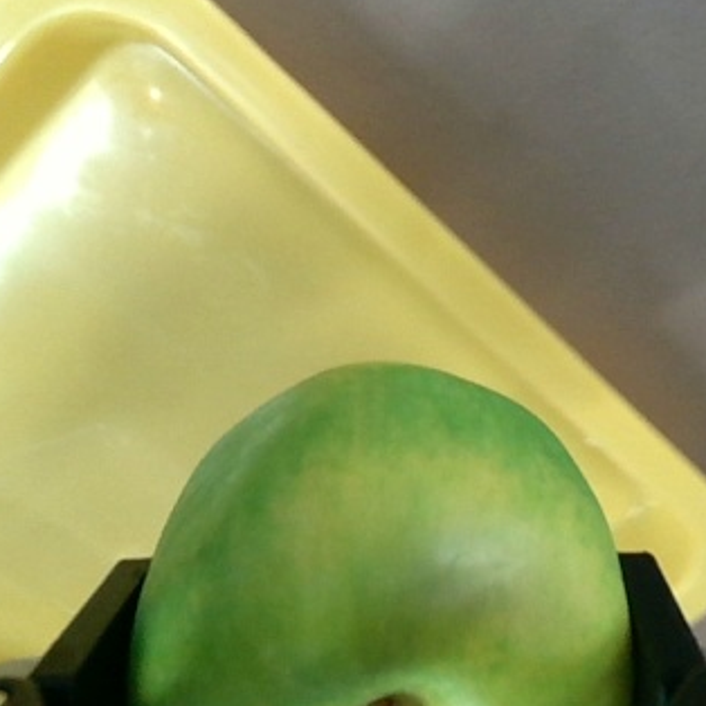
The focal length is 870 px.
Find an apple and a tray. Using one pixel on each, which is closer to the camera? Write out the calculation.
Apple: at (383, 599), depth ~ 11.3 cm
Tray: at (172, 306), depth ~ 25.0 cm
Compare the depths: 11.3 < 25.0
Closer to the camera: apple
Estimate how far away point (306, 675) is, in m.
0.111
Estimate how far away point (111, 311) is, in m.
0.251
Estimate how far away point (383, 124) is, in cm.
23.0
